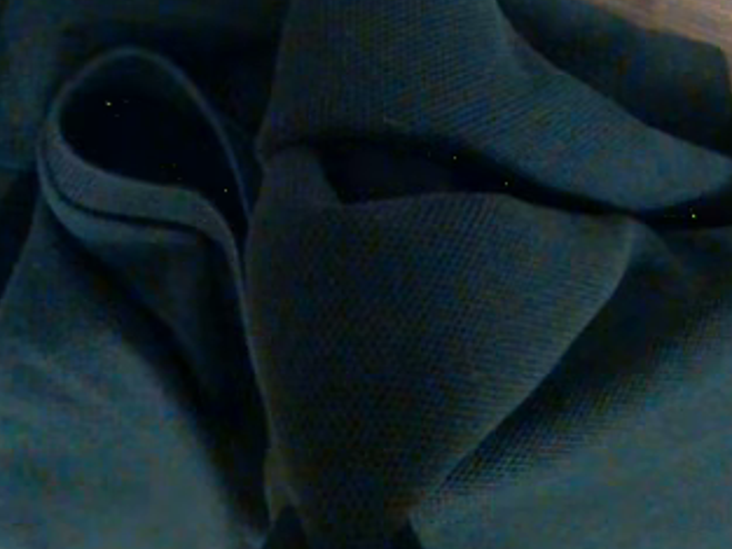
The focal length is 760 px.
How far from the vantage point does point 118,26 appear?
0.171m

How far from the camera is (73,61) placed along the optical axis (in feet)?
0.561

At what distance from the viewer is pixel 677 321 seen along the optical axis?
163 mm

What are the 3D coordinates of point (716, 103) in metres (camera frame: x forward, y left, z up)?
(0.188, -0.086, 0.042)

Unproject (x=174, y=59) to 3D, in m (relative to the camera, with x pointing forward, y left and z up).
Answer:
(0.173, 0.044, 0.050)

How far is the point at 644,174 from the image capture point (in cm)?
17.0

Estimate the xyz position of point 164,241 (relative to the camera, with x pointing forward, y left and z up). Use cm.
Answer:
(16.8, 4.5, 0.7)

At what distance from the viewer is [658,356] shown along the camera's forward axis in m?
0.161

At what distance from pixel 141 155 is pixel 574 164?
0.313 feet

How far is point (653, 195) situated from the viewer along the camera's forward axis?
6.80 inches

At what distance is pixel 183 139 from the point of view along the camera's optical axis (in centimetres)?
17.2

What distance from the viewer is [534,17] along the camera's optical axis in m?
0.177

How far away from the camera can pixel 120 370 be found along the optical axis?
0.540ft
